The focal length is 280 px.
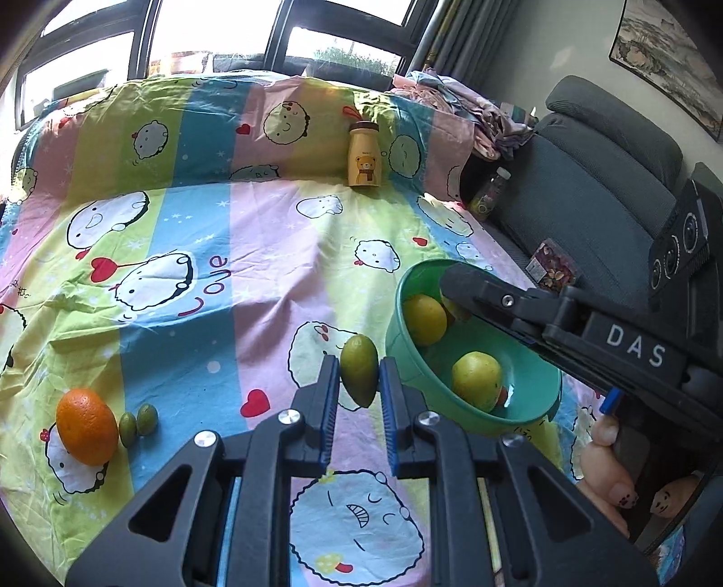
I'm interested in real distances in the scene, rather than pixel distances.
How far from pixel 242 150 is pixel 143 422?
0.468 metres

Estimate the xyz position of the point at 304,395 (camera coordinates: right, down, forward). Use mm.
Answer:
(-21, 36, 93)

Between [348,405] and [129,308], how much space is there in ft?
0.757

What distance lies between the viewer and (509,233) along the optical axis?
679mm

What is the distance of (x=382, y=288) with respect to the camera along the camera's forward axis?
1.113 ft

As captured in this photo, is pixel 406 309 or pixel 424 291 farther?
pixel 424 291

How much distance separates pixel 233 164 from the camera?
44.1 cm

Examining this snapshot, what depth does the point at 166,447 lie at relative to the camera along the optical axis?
0.514ft

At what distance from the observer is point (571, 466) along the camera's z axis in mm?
244

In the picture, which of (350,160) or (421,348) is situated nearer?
(421,348)

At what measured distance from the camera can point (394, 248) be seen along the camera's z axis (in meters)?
0.412

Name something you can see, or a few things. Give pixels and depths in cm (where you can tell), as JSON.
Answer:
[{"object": "green bowl", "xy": [533, 407], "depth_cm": 22.8}, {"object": "cartoon bedsheet", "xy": [226, 271], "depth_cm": 28.1}, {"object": "yellow bear-print bottle", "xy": [364, 156], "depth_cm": 48.2}, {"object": "grey sofa", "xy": [601, 190]}, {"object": "snack packet", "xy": [554, 267], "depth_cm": 51.8}, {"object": "drink bottle", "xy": [488, 194], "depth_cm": 64.9}]

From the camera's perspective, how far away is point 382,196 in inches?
21.06

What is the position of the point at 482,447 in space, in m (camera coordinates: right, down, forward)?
(0.035, 0.044, 0.066)

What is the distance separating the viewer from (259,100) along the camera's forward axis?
1.355 ft

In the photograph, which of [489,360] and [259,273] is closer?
[489,360]

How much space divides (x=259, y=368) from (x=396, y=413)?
183 mm

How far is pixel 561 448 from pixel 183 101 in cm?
82.5
